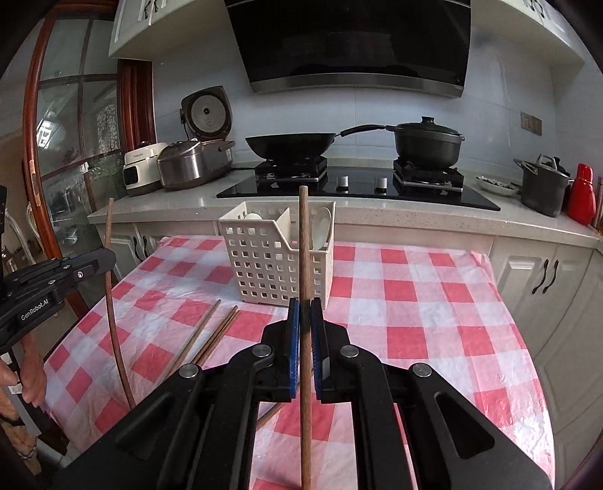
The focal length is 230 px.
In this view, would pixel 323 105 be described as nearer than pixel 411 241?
No

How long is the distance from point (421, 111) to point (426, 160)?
0.43 meters

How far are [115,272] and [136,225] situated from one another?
45.8 cm

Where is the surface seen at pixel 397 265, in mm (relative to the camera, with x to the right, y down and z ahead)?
(189, 33, 440)

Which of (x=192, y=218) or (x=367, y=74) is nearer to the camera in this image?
(x=192, y=218)

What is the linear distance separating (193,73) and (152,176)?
62.7 cm

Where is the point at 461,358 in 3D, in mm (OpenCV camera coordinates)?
(211, 145, 230)

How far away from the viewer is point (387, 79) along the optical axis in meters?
0.70

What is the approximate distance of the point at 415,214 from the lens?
1.478 feet

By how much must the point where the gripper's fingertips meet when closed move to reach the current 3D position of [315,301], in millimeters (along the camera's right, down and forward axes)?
(5, -9, -10)

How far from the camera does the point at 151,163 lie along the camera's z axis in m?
0.85

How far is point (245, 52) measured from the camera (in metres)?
0.66

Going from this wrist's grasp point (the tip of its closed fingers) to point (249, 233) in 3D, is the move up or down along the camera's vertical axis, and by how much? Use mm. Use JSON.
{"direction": "up", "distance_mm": 57}

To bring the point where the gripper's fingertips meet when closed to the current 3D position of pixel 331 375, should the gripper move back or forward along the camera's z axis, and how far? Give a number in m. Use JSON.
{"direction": "back", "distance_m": 0.058}

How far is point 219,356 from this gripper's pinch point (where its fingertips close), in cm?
21.2

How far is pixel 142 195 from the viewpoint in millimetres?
891

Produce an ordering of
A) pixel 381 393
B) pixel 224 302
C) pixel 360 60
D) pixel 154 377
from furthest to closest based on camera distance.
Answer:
pixel 360 60 > pixel 224 302 > pixel 154 377 > pixel 381 393

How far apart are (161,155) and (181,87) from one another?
57.7 cm

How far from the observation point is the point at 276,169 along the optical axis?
714 millimetres

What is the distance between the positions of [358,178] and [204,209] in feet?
1.57

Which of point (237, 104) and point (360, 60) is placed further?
point (237, 104)

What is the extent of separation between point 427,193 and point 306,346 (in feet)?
1.96

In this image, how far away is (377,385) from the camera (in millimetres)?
60

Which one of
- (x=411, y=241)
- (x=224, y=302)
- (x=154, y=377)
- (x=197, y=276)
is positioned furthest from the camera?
(x=411, y=241)

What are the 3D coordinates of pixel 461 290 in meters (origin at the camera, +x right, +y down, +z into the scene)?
(0.291, 0.075, 0.350)

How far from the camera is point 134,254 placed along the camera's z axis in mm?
766

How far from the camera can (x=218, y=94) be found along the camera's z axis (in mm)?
821
